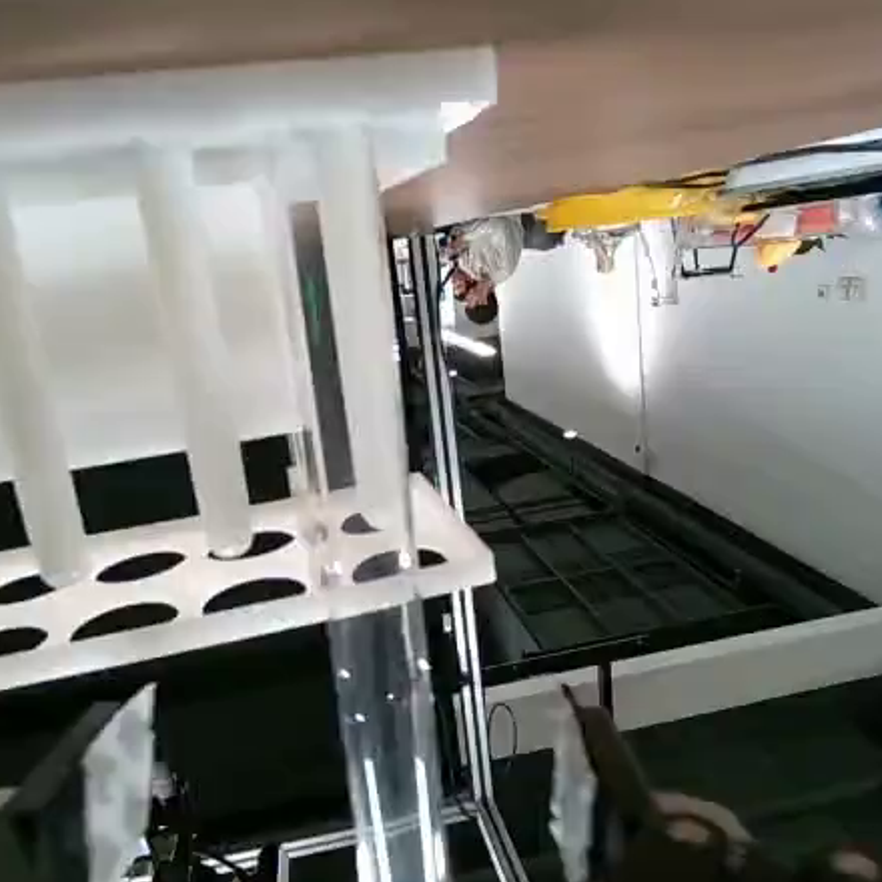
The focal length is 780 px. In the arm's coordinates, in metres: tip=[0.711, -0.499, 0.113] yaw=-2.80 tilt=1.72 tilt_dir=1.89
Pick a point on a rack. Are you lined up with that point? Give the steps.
Rack: pixel (113, 596)
Spot straight below the gripper: (355, 720)
Gap right in the image ≈ -0.055 m
Gap up in the image ≈ -0.026 m, ignoring height (the point only appears above the landing spot because of the viewpoint)
Image right, in the arm's axes = (cos(yaw), sin(yaw)) = (cos(-2.80), sin(-2.80)) = (-0.942, -0.335)
Image up, in the arm's axes = (-sin(yaw), cos(yaw)) = (0.335, -0.942)
Move = gap right × image right + gap up × image up = -0.055 × (-0.942, -0.335) + (-0.026) × (0.335, -0.942) = (0.043, 0.043) m
Target = tip + move = (0.711, -0.499) + (0.043, 0.043) = (0.754, -0.456) m
Distance to move = √(0.043² + 0.043²) = 0.061 m
Lined up (within 0.02 m)? 0.061 ≥ 0.02, so no
